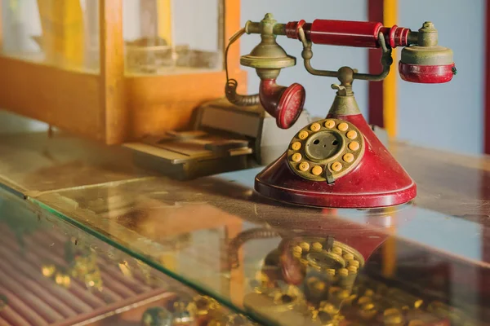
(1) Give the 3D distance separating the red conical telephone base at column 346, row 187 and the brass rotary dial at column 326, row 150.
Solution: 0.05 metres
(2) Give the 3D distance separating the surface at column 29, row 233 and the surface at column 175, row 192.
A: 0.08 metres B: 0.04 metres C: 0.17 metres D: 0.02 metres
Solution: C
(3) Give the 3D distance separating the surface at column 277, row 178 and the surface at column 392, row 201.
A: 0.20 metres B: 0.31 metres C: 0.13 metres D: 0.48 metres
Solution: C
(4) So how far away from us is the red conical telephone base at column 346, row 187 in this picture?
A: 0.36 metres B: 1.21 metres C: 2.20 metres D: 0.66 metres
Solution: B
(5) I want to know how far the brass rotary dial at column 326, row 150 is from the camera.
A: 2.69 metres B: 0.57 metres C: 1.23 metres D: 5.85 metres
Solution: C
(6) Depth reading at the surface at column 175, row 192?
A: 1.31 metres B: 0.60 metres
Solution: A
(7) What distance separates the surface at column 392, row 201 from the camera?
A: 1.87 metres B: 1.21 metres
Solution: B
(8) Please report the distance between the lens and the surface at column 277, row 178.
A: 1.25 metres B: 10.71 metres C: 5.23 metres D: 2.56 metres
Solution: A
